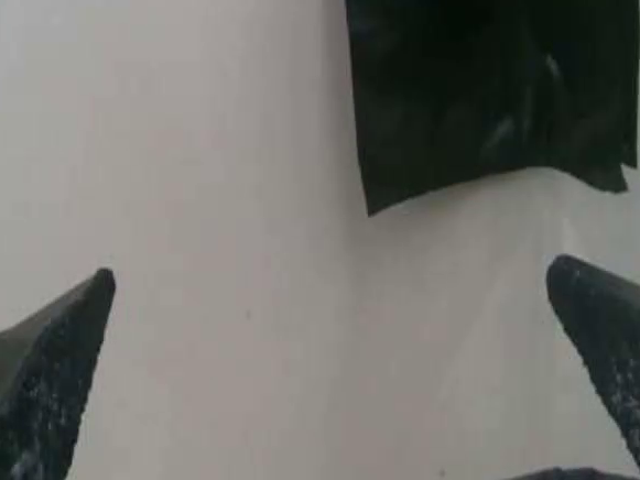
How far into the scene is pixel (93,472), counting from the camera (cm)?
57.5 centimeters.

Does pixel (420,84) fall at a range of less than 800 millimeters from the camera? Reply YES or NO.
YES.

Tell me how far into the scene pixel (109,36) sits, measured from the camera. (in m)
0.493 meters.

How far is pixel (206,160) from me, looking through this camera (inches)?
20.5 inches.

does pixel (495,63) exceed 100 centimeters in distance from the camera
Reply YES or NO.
NO.

